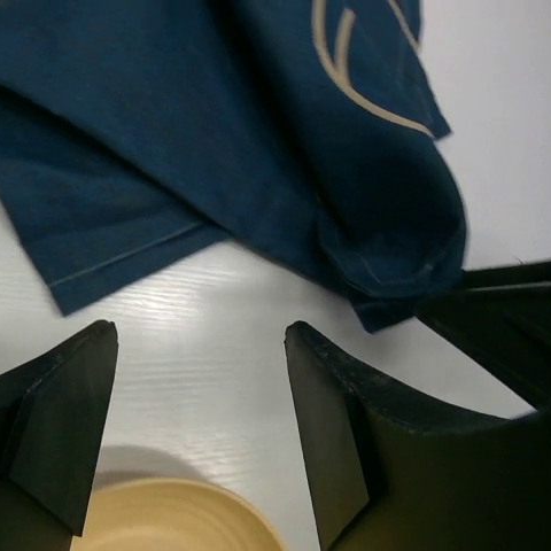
<question>Check whether the plate located at (150,513) sits less than 20 cm away from the jaw tips. Reply YES or NO.</question>
<answer>YES</answer>
<question>Does the direction the gripper faces take it within 3 cm of the blue cloth located at (142,132)? Reply YES or NO.</question>
<answer>NO</answer>
<question>Would moving the gripper 32 cm in its pointing direction leave it still before the blue cloth located at (142,132)? Reply YES or NO.</question>
<answer>NO</answer>
